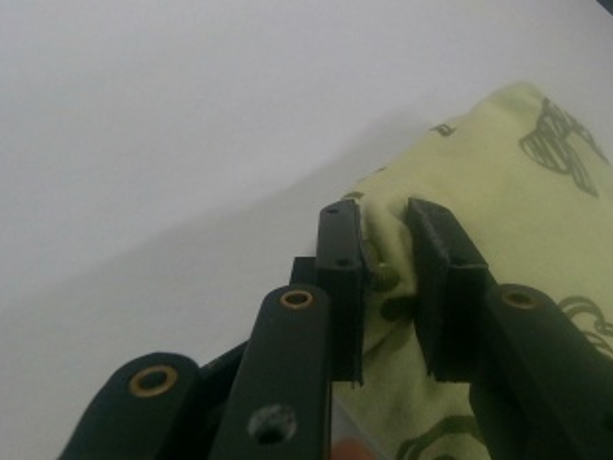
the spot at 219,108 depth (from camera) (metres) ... 0.155
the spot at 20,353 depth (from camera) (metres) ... 0.106
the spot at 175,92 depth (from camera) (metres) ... 0.152
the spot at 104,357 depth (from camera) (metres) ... 0.110
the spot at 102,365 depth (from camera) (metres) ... 0.109
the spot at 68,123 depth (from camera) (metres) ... 0.135
